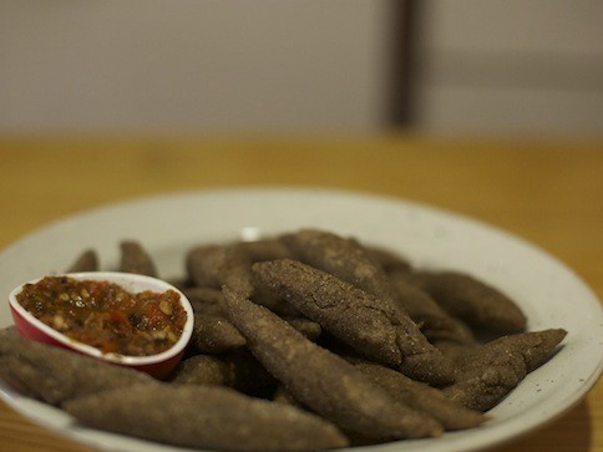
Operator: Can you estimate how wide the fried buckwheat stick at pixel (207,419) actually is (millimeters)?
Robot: Maybe 22 mm.
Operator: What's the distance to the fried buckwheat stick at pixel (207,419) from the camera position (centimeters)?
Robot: Looks like 41.9 cm.
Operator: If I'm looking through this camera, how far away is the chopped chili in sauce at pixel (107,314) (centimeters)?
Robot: Somewhere near 47.4 cm.
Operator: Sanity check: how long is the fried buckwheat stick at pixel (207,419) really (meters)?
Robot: I'd say 0.098 m.
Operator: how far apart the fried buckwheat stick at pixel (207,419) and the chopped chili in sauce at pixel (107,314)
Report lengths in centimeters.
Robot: Around 7.8 cm, point to point.
